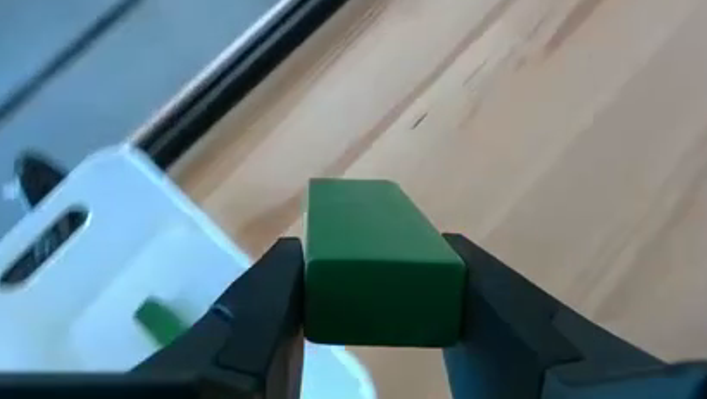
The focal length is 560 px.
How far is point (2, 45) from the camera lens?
5.819 feet

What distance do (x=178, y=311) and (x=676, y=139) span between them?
29.5 centimetres

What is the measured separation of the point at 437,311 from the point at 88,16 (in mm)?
1980

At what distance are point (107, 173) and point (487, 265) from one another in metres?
0.248

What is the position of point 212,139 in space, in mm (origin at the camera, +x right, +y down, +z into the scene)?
(-95, -41, 371)

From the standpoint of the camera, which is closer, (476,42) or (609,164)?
(609,164)

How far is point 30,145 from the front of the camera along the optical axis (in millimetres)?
1564

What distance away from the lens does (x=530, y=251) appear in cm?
30.2

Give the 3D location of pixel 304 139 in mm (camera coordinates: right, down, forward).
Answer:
(-32, -39, 358)

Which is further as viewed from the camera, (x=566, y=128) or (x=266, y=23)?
(x=266, y=23)

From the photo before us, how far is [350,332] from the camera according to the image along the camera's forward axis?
0.089 meters

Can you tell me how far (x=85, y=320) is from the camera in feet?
1.083

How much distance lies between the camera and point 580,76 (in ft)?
1.112

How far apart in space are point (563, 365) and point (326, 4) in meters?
0.363

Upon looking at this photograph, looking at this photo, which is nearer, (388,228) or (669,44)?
(388,228)

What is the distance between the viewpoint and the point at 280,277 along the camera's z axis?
0.283ft

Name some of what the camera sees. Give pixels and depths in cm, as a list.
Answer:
- green block (380, 265): 8.7 cm

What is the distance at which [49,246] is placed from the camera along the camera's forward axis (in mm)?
293
